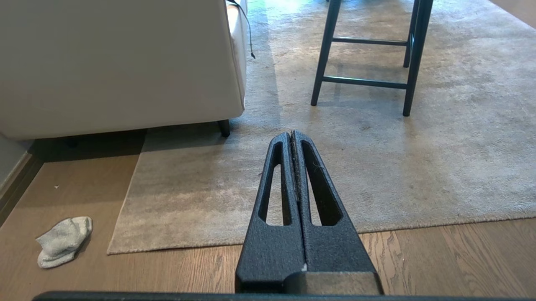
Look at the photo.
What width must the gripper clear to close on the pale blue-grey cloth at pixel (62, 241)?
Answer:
About 109 mm
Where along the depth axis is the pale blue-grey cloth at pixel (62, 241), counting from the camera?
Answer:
About 783 mm
